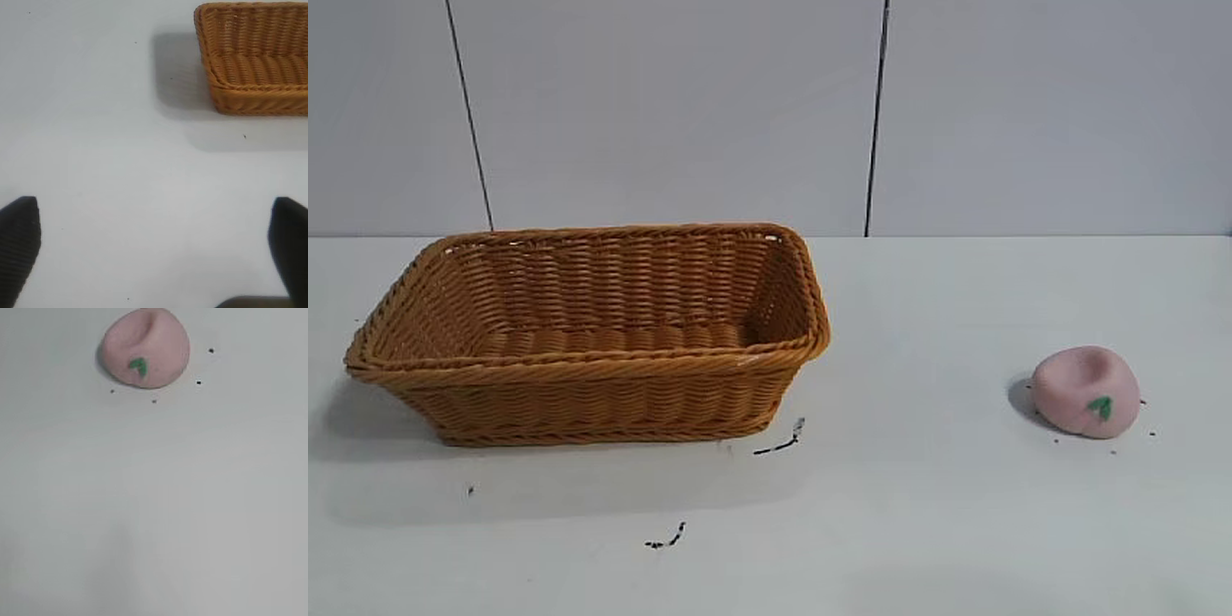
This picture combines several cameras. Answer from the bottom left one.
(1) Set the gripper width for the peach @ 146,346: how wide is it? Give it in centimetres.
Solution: 6.4
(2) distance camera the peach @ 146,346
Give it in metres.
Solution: 0.461
